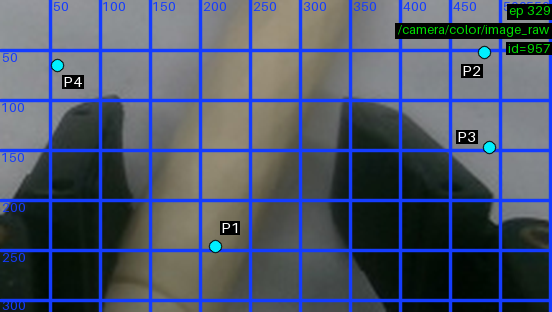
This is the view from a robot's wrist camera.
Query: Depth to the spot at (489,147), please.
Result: 12.2 centimetres
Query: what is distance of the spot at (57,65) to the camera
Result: 11.1 centimetres
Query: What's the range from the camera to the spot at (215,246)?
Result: 8.5 centimetres
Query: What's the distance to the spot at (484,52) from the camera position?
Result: 12.8 centimetres
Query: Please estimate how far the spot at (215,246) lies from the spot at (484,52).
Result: 7.8 centimetres
